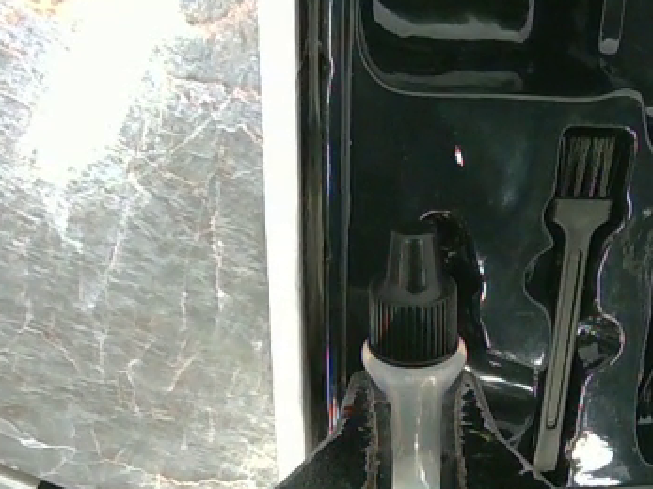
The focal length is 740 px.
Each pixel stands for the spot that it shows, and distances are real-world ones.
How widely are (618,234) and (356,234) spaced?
5.5 centimetres

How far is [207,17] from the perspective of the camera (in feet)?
0.598

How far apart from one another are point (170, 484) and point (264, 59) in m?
0.148

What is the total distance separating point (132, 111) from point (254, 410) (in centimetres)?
8.9

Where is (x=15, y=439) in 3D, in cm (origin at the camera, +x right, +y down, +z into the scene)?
(-8.8, 5.6, 21.9)

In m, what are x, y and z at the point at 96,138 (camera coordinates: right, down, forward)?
(-0.055, -0.026, 0.191)

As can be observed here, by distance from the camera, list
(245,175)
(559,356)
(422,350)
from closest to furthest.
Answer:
1. (422,350)
2. (559,356)
3. (245,175)

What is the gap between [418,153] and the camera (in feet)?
0.457

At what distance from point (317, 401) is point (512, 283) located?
1.87 inches

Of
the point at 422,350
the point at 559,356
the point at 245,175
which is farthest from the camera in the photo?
the point at 245,175

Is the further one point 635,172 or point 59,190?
point 59,190

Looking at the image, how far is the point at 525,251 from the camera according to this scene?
5.79 inches

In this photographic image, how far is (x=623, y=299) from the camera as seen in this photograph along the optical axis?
152mm

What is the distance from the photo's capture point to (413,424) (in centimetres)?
12.8

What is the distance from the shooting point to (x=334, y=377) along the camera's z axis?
15.3 centimetres

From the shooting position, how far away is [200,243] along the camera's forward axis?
0.658ft

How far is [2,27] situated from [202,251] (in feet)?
0.223

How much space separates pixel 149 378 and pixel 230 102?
0.081 meters

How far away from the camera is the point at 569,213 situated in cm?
14.5

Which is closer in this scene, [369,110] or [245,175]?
[369,110]

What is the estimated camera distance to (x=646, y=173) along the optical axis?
143 mm

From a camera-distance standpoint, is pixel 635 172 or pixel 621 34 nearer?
pixel 635 172

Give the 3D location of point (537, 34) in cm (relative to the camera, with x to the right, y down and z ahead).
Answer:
(4.9, -4.8, 16.8)
